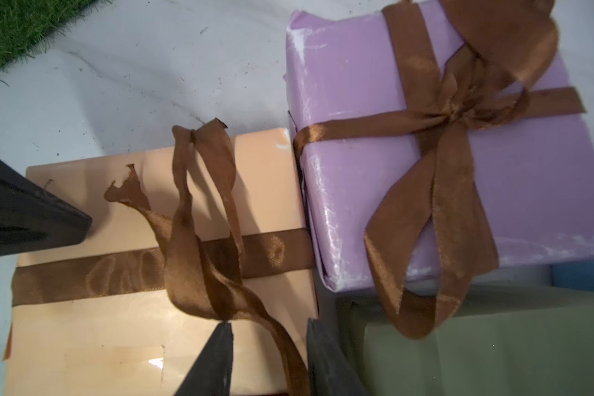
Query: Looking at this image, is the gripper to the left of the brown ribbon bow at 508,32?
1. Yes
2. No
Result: 1.
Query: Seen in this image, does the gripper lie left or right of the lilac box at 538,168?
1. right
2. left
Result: 2.
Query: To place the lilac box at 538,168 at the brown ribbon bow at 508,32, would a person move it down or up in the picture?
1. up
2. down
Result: 1.
